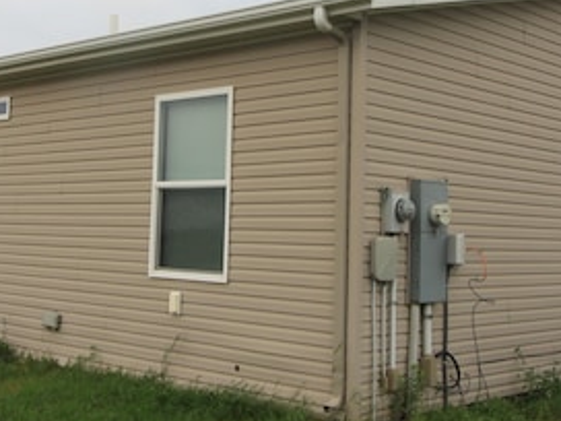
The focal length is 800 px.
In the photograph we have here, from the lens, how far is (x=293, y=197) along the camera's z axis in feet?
18.6

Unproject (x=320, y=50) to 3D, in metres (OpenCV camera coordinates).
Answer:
(0.28, -1.12, 5.57)

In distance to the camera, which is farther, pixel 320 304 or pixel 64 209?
pixel 64 209

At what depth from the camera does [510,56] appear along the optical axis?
6777mm

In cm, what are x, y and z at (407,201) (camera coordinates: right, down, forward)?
(86, -7, 557)

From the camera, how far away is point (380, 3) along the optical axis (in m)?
5.16

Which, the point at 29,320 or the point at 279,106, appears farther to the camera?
the point at 29,320

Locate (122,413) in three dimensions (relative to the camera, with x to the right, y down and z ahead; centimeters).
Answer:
(-107, 137, 549)

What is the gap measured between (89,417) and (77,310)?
1.91 m

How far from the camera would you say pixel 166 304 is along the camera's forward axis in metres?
6.45

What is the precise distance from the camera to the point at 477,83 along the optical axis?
643 cm

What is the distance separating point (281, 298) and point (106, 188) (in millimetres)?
2155

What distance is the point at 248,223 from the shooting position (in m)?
5.92

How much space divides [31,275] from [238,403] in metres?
3.05

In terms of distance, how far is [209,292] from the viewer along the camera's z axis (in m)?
6.13

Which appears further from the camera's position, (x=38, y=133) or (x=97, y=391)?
(x=38, y=133)

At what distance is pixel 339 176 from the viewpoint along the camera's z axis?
5407 mm

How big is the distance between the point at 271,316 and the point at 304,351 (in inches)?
14.7

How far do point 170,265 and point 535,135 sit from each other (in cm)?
333

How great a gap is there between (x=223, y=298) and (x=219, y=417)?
3.11 feet

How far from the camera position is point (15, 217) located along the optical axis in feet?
25.8
